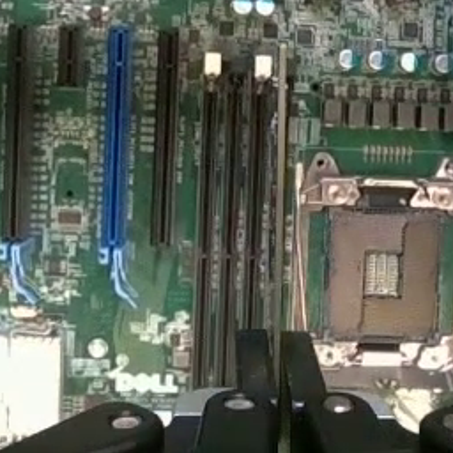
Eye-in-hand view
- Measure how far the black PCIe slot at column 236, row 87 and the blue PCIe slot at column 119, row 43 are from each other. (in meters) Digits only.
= 0.052
